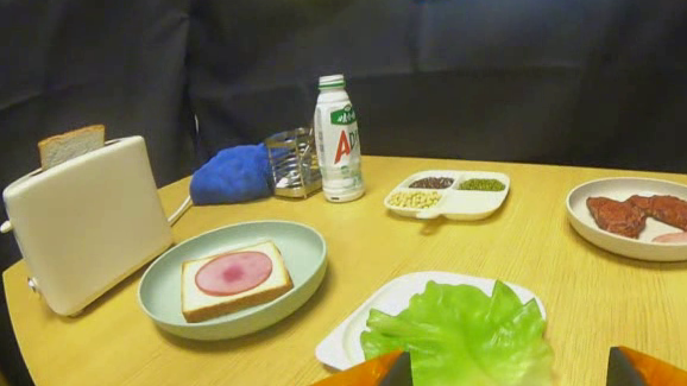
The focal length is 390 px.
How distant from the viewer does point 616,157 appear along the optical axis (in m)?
0.524

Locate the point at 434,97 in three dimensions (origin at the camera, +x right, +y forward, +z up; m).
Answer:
(0.167, 0.728, 0.213)

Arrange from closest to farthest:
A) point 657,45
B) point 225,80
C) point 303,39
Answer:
point 657,45 < point 303,39 < point 225,80

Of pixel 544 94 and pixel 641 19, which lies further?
pixel 544 94

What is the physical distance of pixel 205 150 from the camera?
42.37 inches

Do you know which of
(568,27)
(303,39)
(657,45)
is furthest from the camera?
(303,39)

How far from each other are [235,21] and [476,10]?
717mm

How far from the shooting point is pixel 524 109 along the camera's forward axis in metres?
0.632

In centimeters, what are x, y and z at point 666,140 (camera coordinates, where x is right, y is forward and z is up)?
(49.0, 44.8, 10.4)

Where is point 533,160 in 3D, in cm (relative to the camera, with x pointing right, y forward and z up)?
(33.9, 64.3, 7.0)

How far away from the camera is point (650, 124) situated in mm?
461

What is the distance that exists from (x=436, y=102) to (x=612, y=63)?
0.343 meters

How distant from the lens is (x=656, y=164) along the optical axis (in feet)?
1.548

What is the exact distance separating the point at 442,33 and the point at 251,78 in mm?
568

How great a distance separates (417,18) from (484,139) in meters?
0.319

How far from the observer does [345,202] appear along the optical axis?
55.1cm

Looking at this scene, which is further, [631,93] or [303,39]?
[303,39]

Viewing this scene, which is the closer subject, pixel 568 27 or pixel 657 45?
pixel 657 45

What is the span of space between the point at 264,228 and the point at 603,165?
54.1cm

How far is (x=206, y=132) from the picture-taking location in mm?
1071

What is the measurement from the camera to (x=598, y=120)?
1.743 ft

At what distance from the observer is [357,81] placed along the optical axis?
2.709 ft

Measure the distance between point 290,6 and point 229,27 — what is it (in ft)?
0.827
